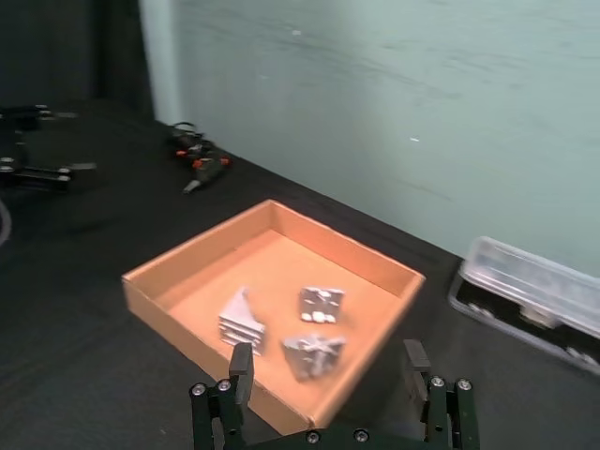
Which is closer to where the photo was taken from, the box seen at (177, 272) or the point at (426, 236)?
The box seen at (177, 272).
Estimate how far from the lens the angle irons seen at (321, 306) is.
~34 cm.
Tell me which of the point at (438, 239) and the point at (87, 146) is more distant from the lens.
The point at (438, 239).
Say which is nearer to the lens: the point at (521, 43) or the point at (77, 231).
The point at (77, 231).
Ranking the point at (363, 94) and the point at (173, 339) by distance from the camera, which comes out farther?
The point at (363, 94).
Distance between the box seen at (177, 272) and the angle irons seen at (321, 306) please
~14 cm.
